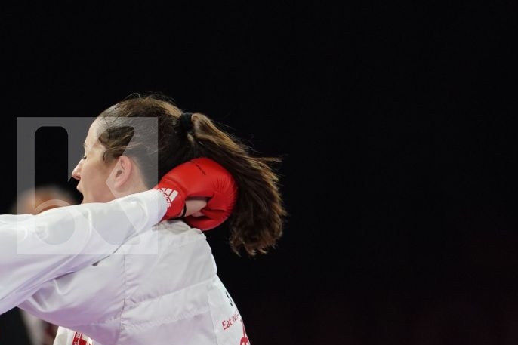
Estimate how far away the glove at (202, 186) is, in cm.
1340.0
